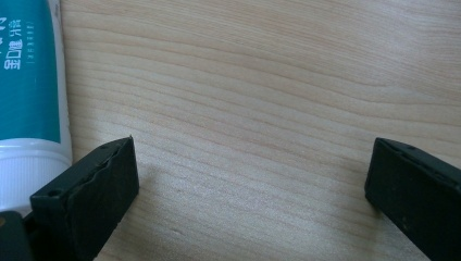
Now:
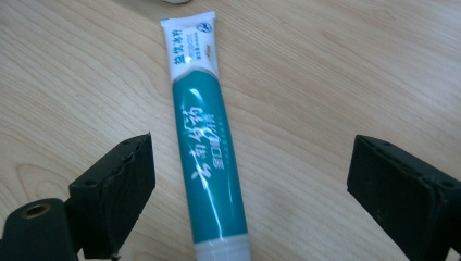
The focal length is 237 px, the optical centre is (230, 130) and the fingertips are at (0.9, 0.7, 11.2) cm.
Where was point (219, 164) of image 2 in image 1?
[12, 65]
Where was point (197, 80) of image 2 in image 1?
out of view
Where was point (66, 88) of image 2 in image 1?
out of view
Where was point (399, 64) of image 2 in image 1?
out of view
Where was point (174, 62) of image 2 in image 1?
out of view
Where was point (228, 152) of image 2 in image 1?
[37, 54]
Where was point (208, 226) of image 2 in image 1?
out of view
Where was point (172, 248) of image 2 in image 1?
out of view
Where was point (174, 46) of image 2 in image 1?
out of view
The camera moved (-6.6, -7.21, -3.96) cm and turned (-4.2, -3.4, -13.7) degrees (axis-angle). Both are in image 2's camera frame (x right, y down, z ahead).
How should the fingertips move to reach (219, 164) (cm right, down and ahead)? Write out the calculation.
Match in image 1: (12, 65)
Lens distortion: small
Corrected for the turn = (12, 65) rotated by (4.2, 3.4, 13.7) degrees = (53, 2)
Parallax in x = 53 - 219 = -166 px
Pixels from centre = 53 - 230 = -177 px
Depth = (focal length * move right - pixels from centre * move ahead) / parallax = (237 * (-6.6) - (-177) * (-3.96)) / (-166) = (-1564.2 - 700.92) / (-166) = -2265.12 / (-166) = 13.6 cm
Right of the camera = (x - centre x) * depth / focal length = (219 - 230) * 13.6 / 237 = -0.6 cm
Down from the camera = (y - centre y) * depth / focal length = (164 - 130) * 13.6 / 237 = 2.0 cm
Offset = (right, down, depth) - fingertips = (-0.6, 2.0, 13.6) - (0.9, 0.7, 11.2) = (-1.5, 1.3, 2.4) cm
Between the fingers? no
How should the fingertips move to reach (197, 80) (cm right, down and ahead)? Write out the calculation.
Match in image 1: out of view, so can't triangulate
Depth by eye ≈ 16.2 cm
Right of the camera = (x - centre x) * depth / focal length = (197 - 230) * 16.2 / 237 = -2.3 cm
Down from the camera = (y - centre y) * depth / focal length = (80 - 130) * 16.2 / 237 = -3.4 cm
Offset = (right, down, depth) - fingertips = (-2.3, -3.4, 16.2) - (0.9, 0.7, 11.2) = (-3.2, -4.1, 5.0) cm
Between the fingers? no
